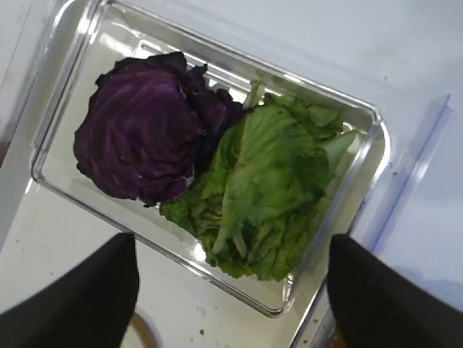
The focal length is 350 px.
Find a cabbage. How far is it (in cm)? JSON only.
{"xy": [141, 138], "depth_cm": 22.6}
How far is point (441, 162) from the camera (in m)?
0.234
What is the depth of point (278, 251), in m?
0.239
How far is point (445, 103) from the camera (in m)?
0.233
